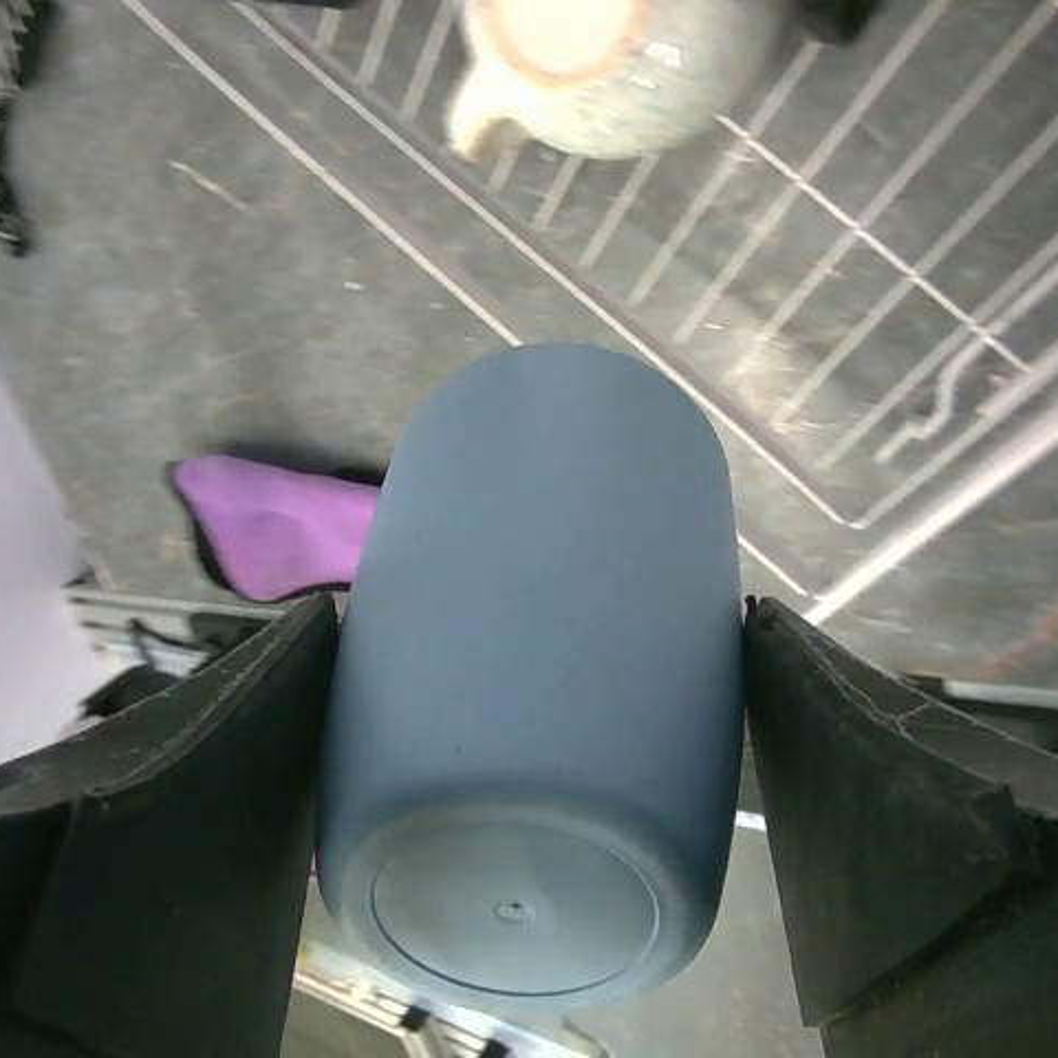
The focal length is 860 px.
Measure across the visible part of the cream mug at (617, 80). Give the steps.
Actual size ≈ 9.2 cm
Endpoints: (461, 80), (750, 80)
Apparent size = 750 − 461 = 289 px
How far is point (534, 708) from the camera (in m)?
0.109
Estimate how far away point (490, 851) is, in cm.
10.8
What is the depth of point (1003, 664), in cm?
40.6
